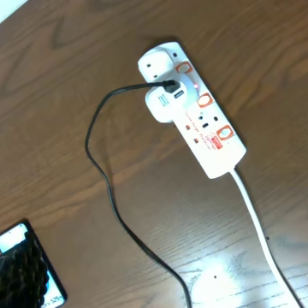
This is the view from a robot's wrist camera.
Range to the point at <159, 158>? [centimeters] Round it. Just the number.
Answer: 43
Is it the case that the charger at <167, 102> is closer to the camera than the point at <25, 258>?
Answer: no
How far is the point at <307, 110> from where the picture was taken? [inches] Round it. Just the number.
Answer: 15
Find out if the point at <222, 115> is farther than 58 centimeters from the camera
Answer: no
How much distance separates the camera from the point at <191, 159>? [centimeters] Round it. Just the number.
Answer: 42
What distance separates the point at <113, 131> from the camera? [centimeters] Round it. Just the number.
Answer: 45
